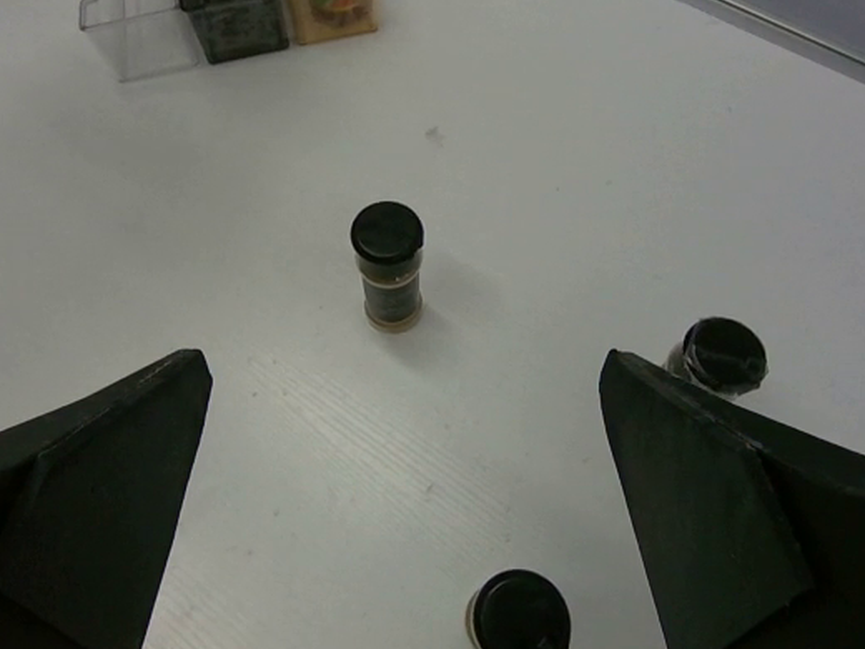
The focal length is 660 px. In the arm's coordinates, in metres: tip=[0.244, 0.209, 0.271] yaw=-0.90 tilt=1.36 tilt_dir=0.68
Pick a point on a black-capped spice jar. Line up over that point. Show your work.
Black-capped spice jar: at (385, 232)
Spot straight below the gripper: (420, 527)
Error right in the image ≈ -0.016 m
Error up in the image ≈ 0.140 m
Image right, in the arm's axes = (cos(yaw), sin(yaw)) = (cos(-0.90), sin(-0.90)) = (0.622, -0.783)
Image up, in the arm's axes = (-sin(yaw), cos(yaw)) = (0.783, 0.622)
Move = error right · image right + error up · image up = -0.016 · (0.622, -0.783) + 0.140 · (0.783, 0.622) = (0.100, 0.100) m
Goal = tip + move = (0.244, 0.209) + (0.100, 0.100) = (0.344, 0.309) m
Distance to move = √(0.100² + 0.100²) = 0.141 m
Lined up to begin with (within 0.02 m)? 0.141 ≥ 0.02, so no
